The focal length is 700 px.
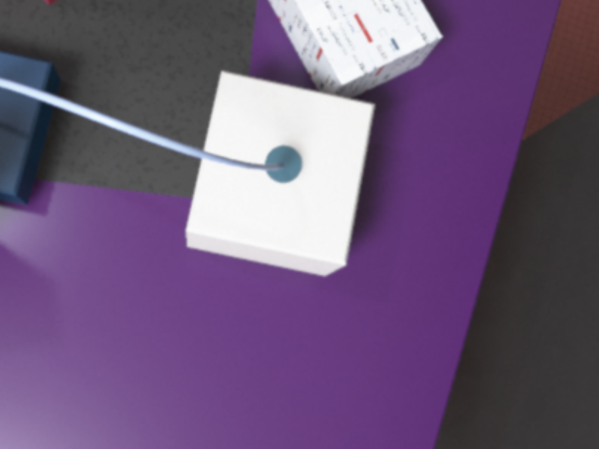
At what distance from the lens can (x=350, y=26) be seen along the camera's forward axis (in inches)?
20.17

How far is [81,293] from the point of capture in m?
0.506

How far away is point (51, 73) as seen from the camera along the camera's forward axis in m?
0.497

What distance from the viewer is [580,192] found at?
740mm

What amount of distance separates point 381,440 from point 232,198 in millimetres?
213

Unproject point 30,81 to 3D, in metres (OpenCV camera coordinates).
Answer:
(-0.192, -0.102, 0.487)

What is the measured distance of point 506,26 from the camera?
59.2 cm

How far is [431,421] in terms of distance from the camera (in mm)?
528

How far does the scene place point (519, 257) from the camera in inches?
32.65

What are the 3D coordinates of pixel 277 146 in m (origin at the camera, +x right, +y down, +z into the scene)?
(-0.015, -0.051, 0.459)

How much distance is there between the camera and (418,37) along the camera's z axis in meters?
0.518

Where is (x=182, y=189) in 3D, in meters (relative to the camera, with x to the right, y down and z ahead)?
(-0.089, -0.027, 0.529)

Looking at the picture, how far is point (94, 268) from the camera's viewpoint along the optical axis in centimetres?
51.0
